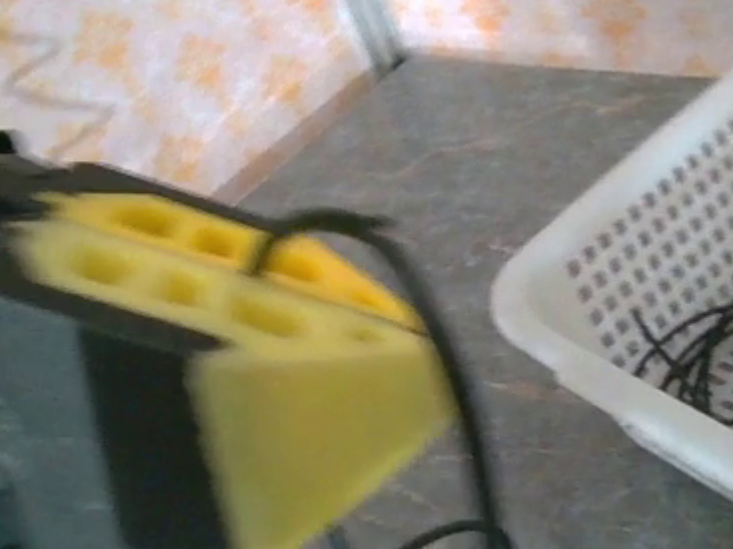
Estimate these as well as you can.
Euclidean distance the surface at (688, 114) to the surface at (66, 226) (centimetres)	32.5
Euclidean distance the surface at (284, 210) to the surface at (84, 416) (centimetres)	57.9
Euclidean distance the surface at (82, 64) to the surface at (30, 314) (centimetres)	65.1
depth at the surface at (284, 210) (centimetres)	67.3
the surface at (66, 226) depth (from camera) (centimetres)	11.5
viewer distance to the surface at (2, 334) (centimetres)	9.6
